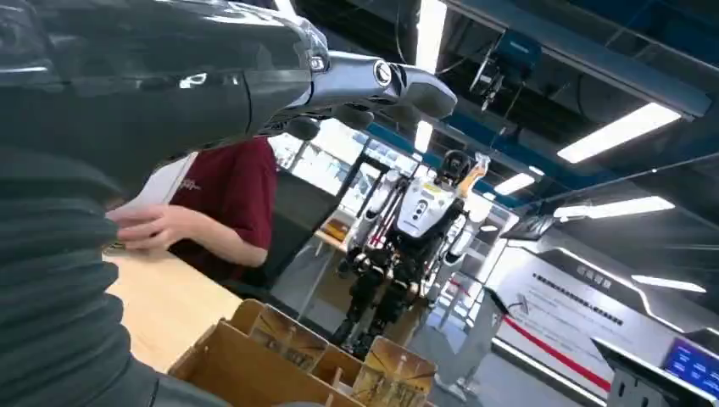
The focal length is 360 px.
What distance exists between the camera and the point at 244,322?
0.28 meters

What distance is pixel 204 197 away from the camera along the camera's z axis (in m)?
0.85

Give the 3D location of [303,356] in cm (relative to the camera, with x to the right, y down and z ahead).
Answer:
(-4.3, 10.4, 25.1)

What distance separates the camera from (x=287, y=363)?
0.825ft

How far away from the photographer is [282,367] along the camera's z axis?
252mm

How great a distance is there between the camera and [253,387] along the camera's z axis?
25.4 centimetres

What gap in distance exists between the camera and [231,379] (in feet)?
0.84

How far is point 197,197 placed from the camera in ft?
2.79

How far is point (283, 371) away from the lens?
0.826 feet

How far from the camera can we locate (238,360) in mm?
255
